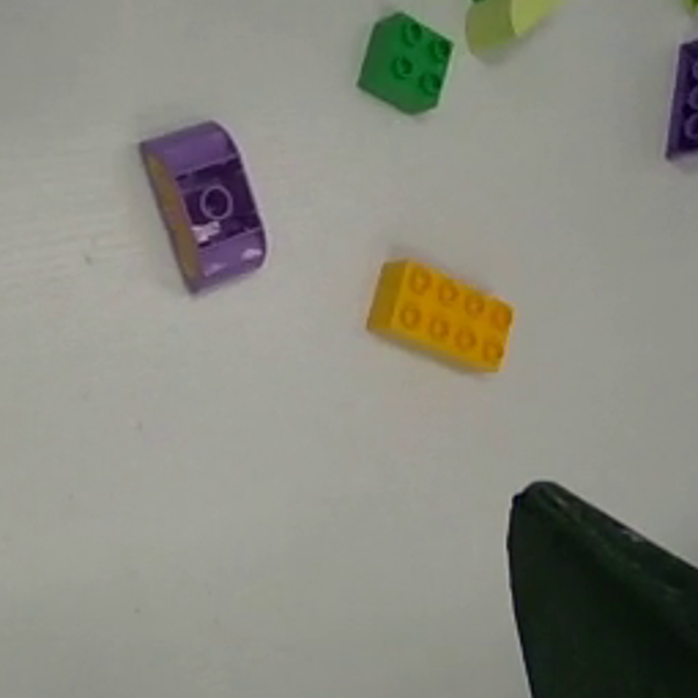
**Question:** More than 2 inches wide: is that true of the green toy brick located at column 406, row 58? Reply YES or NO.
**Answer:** NO.

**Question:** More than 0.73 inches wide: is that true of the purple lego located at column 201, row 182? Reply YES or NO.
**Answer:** YES.

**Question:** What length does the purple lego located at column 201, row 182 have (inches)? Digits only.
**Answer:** 2.4

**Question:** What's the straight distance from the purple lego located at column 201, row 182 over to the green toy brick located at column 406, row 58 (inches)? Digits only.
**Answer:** 4.3

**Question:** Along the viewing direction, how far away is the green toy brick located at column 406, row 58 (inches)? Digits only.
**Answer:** 17.9

